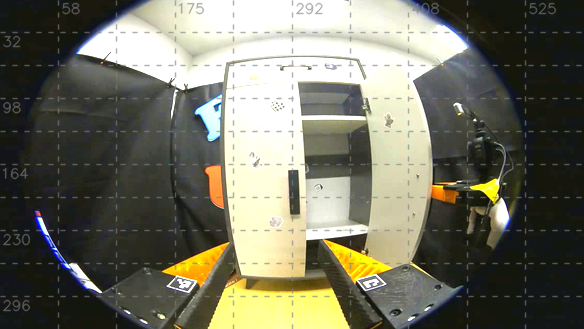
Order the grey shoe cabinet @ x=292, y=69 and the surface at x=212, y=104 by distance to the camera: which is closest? The grey shoe cabinet @ x=292, y=69
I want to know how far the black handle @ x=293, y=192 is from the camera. 23.2 cm
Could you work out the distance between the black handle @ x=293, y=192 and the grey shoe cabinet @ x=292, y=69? 23.7 cm
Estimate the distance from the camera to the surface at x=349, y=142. 37.5 cm
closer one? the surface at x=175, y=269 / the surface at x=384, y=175 The surface at x=175, y=269
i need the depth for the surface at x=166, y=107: 39.5 cm
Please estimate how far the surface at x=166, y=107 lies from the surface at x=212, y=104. 16.2 cm
